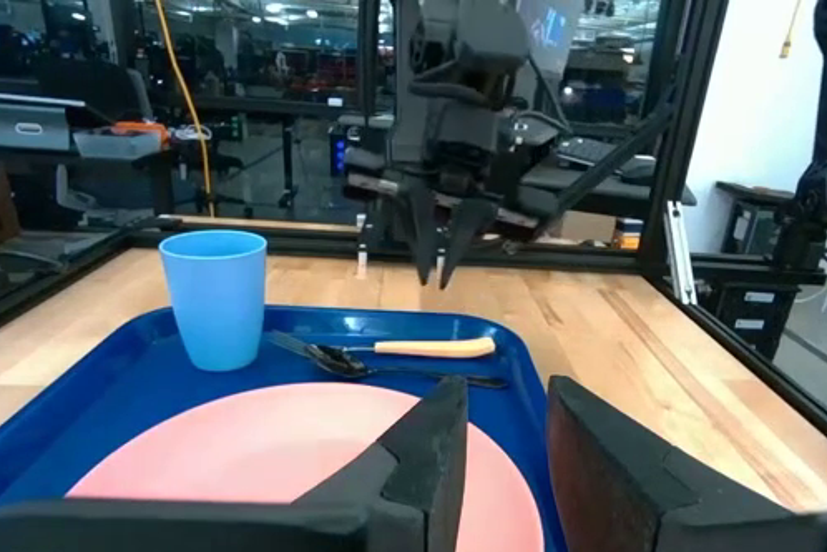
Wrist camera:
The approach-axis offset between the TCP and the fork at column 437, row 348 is 360 mm.
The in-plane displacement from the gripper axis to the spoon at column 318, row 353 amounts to 131 mm to the left and 145 mm down.
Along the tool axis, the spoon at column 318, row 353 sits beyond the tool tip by 329 mm.
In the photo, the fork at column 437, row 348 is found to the left of the gripper.
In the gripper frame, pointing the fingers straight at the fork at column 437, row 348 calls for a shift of 27 mm to the left and 154 mm down.
